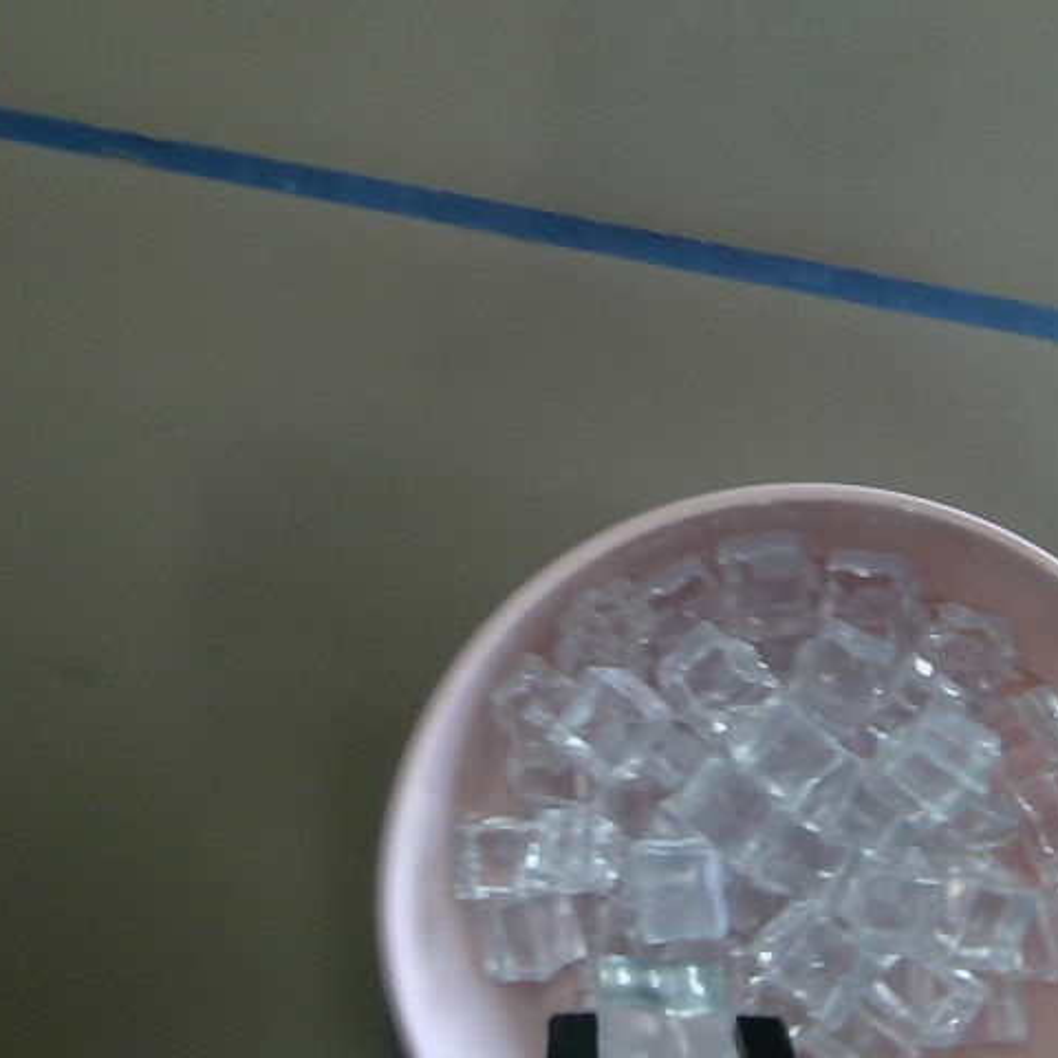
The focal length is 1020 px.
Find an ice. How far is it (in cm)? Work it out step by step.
Position in the image: (677, 876)
Edges: (674, 841), (680, 940)
Apparent size = sqrt((680 - 674)^2 + (940 - 841)^2) = 99 px
Physical size ≈ 2.7 cm
Distance from the camera = focal length * physical size / apparent size = 1020 * 2.7 / 99 = 27.8 cm
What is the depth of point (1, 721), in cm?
34.2
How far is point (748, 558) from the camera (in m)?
0.281
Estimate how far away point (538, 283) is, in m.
0.326
